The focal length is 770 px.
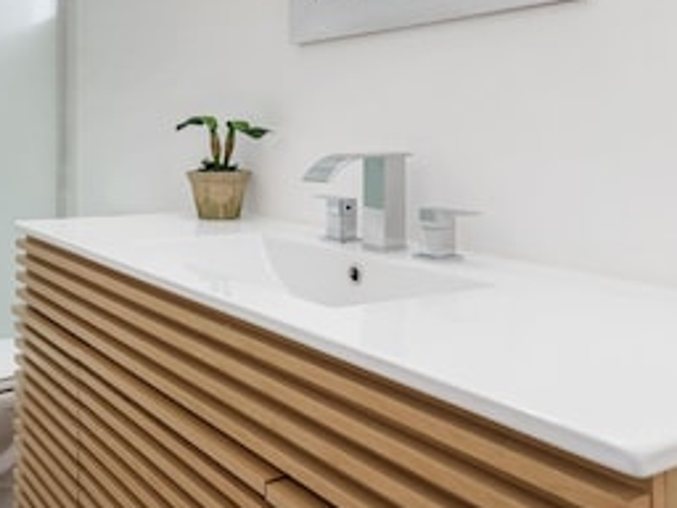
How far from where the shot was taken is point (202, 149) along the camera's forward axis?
1.87 m

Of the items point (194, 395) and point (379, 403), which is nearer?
point (379, 403)

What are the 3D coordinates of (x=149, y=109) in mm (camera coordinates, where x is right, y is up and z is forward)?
(-532, 404, 2067)

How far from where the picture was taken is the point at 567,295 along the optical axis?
1.00m

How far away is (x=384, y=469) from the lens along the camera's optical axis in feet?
2.35

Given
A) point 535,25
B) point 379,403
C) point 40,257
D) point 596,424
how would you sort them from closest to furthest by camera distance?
point 596,424, point 379,403, point 535,25, point 40,257

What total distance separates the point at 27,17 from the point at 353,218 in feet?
5.31

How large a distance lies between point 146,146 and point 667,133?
142 cm

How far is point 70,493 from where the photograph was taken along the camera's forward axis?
1.32 meters

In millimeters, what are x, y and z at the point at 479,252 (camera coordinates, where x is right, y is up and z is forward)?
(206, 10, 1267)

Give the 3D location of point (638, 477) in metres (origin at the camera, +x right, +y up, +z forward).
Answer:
(0.17, -0.13, 0.53)

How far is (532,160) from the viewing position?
1.17m

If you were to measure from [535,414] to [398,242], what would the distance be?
2.31 feet

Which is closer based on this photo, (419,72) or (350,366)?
(350,366)

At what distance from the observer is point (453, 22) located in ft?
4.08

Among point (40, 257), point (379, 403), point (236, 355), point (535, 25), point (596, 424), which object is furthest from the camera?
point (40, 257)

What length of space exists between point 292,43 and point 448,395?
1.08 meters

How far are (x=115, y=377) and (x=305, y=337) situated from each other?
1.62 feet

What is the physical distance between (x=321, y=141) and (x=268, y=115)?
197mm

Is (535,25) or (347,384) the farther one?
(535,25)

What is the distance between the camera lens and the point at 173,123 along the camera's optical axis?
1.97 m

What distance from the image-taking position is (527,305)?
92cm

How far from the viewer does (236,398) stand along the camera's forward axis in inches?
34.9
